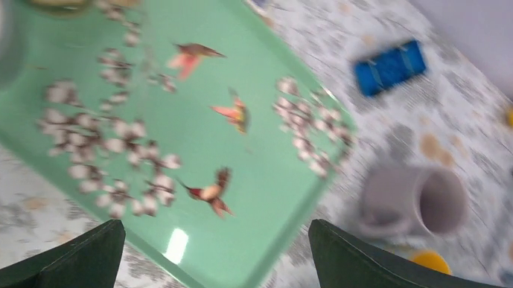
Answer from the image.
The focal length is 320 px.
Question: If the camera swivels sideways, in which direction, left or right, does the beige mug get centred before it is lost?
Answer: right

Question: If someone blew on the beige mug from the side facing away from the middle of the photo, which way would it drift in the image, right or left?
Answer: left

